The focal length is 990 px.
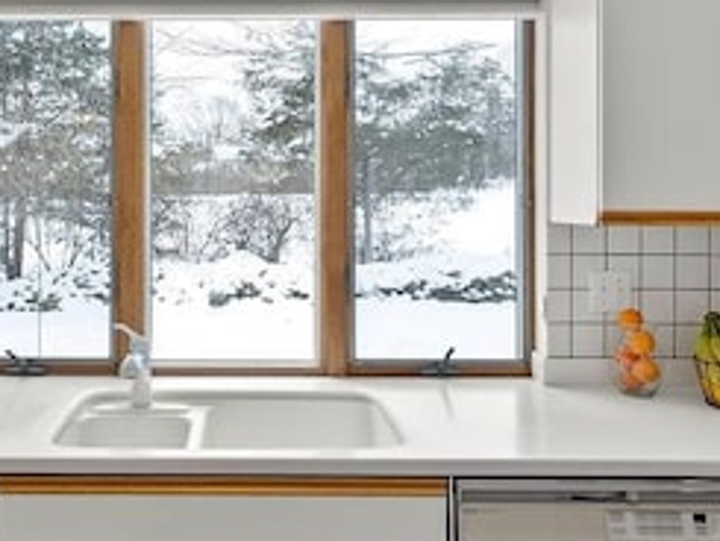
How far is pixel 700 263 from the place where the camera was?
2763 mm

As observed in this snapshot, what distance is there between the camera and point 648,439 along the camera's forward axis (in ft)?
7.13

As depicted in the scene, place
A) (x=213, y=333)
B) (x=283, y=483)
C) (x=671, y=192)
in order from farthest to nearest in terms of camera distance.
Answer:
(x=213, y=333)
(x=671, y=192)
(x=283, y=483)

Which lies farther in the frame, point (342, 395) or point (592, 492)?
point (342, 395)

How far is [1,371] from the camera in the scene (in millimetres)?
2714

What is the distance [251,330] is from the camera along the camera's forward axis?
2.80m

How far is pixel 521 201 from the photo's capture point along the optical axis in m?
2.84

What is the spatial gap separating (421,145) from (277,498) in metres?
1.21

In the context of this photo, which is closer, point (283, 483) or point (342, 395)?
point (283, 483)

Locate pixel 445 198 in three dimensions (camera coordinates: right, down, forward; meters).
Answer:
(0.23, -0.21, 2.83)

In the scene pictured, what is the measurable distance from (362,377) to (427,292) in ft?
0.99

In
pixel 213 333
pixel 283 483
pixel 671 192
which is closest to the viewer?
pixel 283 483

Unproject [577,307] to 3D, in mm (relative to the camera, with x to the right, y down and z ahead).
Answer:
(572, 93, 2757)

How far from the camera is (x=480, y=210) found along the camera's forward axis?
2.85 meters

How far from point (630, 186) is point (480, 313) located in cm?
67

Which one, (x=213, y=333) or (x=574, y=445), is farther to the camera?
(x=213, y=333)

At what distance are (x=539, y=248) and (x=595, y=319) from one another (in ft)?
0.78

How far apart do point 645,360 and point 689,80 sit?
721mm

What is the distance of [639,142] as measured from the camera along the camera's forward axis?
2325mm

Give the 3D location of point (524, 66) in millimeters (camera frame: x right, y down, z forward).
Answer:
(449, -572, 2800)

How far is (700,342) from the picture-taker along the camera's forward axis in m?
2.58

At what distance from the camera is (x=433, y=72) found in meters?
2.79

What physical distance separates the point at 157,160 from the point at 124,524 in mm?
1158
